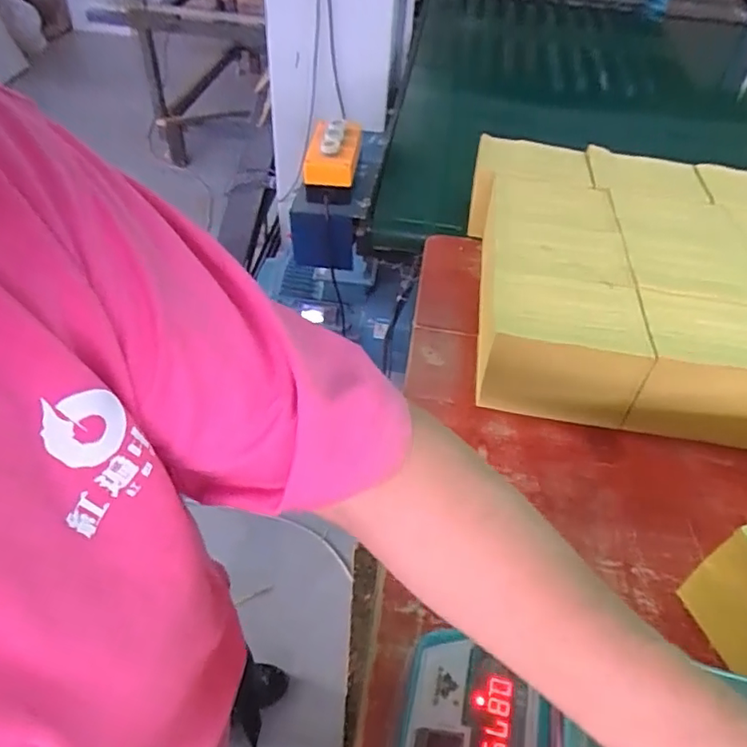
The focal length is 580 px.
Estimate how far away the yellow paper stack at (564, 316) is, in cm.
72.2
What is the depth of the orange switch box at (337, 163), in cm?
90.1
